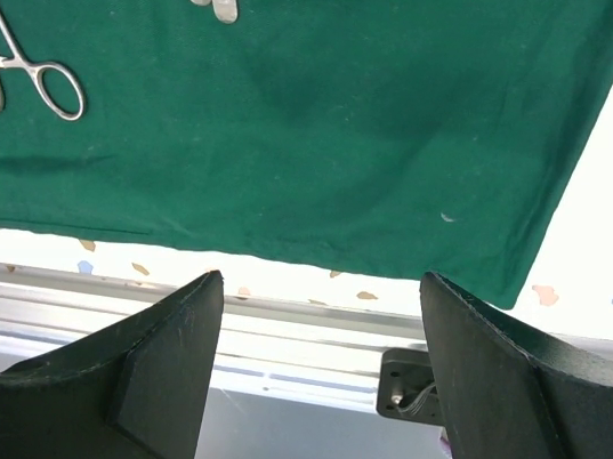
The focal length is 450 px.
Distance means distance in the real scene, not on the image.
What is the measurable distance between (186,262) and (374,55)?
174mm

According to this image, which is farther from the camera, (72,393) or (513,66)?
(513,66)

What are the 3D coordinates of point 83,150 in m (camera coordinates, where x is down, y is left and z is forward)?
(-0.042, 0.117, 0.239)

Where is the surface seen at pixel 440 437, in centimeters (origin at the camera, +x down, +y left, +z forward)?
(16.2, -10.4, 34.3)

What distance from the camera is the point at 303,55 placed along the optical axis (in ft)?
0.62

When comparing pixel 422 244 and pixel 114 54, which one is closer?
pixel 114 54

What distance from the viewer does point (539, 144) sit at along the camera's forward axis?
185 millimetres

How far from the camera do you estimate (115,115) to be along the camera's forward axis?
22.4 centimetres

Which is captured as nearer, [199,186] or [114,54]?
[114,54]

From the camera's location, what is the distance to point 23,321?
36.9 cm

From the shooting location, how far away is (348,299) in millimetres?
277

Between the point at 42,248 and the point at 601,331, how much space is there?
1.166 feet

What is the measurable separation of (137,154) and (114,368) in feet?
0.59

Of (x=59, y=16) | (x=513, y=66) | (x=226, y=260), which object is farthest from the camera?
(x=226, y=260)

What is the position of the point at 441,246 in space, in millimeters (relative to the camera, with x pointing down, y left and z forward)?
(9, -70, 230)

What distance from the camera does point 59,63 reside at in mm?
215

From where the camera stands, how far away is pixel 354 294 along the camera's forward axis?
0.27 m

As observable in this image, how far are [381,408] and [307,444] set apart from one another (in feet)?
0.35

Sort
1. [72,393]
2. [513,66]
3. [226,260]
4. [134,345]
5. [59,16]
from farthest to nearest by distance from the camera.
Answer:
[226,260]
[59,16]
[513,66]
[134,345]
[72,393]

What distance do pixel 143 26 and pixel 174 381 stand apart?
0.16 m

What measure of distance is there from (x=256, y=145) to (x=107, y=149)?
8.1 cm

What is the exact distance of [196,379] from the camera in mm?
120

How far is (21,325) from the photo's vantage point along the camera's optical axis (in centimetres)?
37.3
